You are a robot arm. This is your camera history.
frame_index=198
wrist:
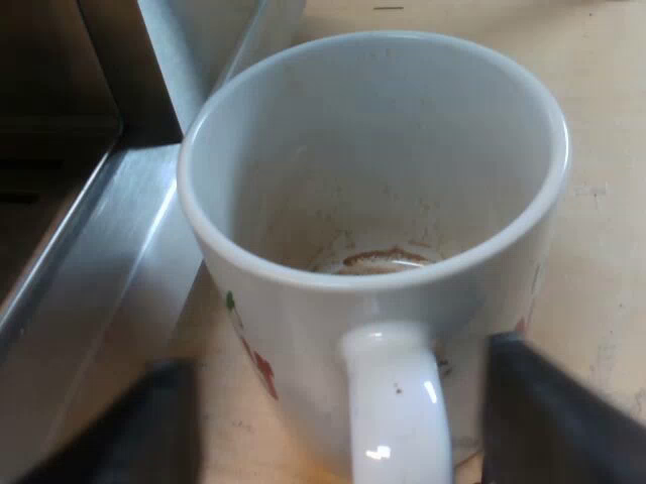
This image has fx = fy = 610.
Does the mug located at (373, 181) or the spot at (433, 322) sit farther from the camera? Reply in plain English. Of the mug located at (373, 181) and the spot at (433, 322), the more remote from the camera is the mug located at (373, 181).
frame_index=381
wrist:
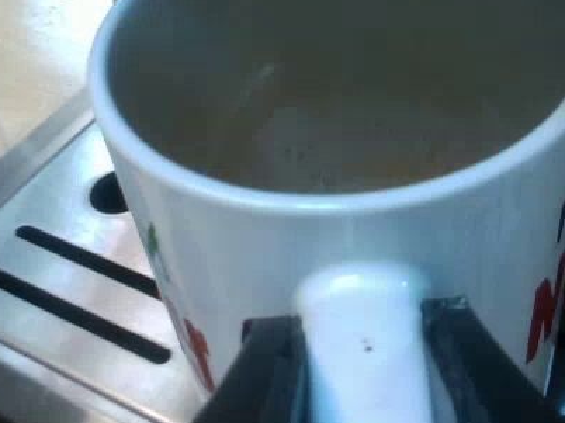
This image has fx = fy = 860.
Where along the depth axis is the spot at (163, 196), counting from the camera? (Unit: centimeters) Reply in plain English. The camera depth at the spot at (163, 196) is 12.4 centimetres.
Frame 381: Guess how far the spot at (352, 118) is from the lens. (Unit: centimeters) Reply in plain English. The z-distance from the camera to the spot at (352, 118) is 18.2 centimetres.
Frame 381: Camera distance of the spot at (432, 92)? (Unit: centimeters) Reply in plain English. The estimated depth of the spot at (432, 92) from the camera is 17.6 centimetres.
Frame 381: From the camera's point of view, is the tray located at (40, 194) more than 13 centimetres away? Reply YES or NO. YES
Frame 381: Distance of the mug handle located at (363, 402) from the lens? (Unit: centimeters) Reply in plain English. From where the picture was taken, the mug handle located at (363, 402) is about 9.8 centimetres away.
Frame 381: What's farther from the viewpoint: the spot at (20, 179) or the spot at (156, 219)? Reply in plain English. Comparing the spot at (156, 219) and the spot at (20, 179), the more distant object is the spot at (20, 179).
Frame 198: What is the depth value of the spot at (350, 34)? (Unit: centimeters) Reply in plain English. The distance between the lens and the spot at (350, 34) is 15.8 centimetres.
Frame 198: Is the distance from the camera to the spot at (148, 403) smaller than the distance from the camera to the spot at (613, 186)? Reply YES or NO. YES
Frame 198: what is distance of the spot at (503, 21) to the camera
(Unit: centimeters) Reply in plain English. The spot at (503, 21) sits 33.0 centimetres from the camera.
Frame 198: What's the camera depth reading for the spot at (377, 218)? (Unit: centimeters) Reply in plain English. The distance from the camera to the spot at (377, 218) is 20.0 centimetres.
